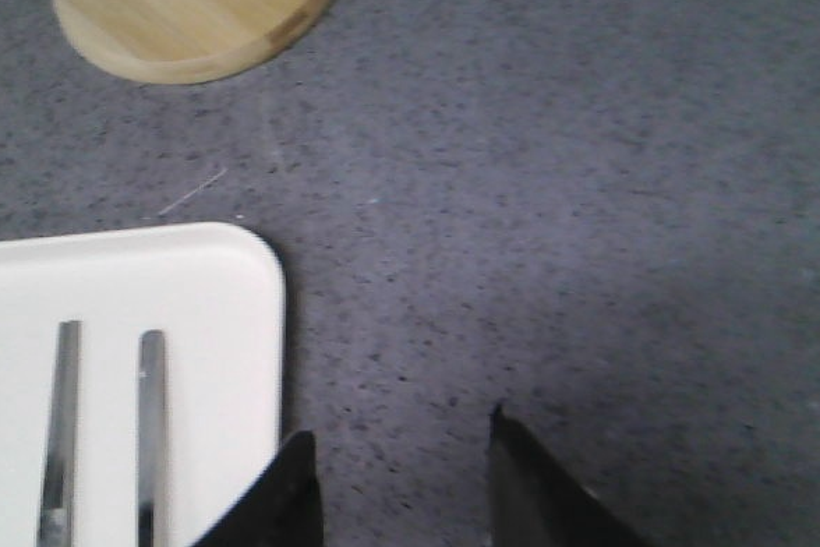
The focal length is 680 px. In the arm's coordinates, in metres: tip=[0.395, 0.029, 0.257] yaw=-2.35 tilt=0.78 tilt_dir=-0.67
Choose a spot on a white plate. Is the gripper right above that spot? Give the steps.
White plate: pixel (202, 282)
Spot straight below the gripper: (451, 539)
Offset right in the image ≈ -0.099 m
Offset up in the image ≈ 0.103 m
Image right, in the arm's axes = (cos(yaw), sin(yaw)) = (cos(-2.35), sin(-2.35)) = (-0.703, -0.711)
Image up, in the arm's axes = (-sin(yaw), cos(yaw)) = (0.711, -0.703)
Move = offset right × image right + offset up × image up = -0.099 × (-0.703, -0.711) + 0.103 × (0.711, -0.703) = (0.143, -0.002) m
New position = tip + move = (0.395, 0.029) + (0.143, -0.002) = (0.538, 0.027) m
Length of the move = √(0.143² + (-0.002)²) = 0.143 m
Lined up (within 0.02 m)? 0.143 ≥ 0.02, so no
